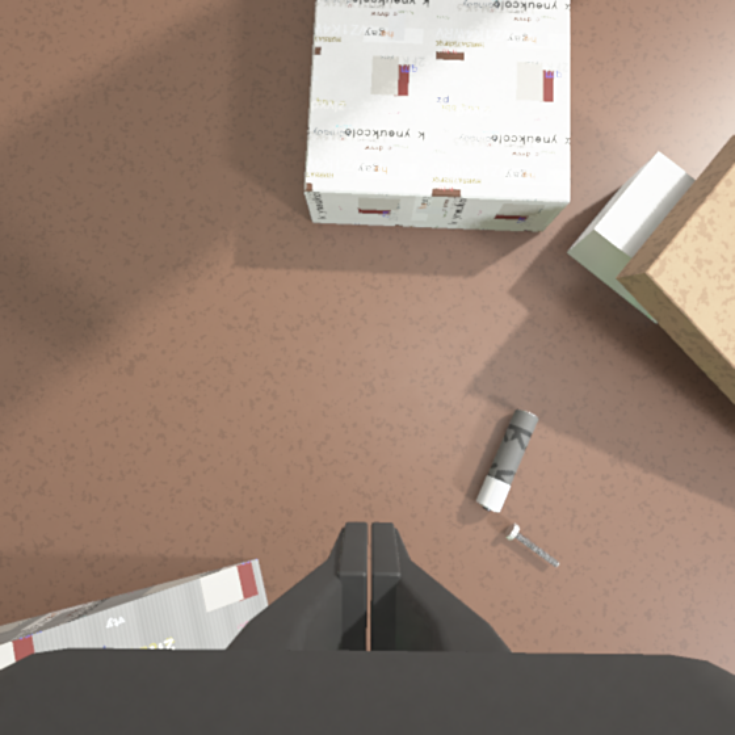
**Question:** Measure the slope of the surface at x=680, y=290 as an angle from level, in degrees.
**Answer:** 15

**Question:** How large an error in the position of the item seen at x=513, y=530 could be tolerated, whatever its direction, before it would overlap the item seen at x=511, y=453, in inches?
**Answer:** 0.3

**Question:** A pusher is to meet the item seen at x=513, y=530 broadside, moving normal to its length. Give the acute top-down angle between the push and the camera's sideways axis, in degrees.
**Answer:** 52

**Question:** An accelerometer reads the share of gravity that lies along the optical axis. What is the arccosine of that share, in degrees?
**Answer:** 6

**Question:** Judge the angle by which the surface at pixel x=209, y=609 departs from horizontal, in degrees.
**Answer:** 20

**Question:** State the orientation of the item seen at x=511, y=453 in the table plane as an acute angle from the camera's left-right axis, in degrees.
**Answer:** 65

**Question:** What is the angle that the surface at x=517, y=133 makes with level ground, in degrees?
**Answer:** 0

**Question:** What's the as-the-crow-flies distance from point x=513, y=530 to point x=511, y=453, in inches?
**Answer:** 1.3

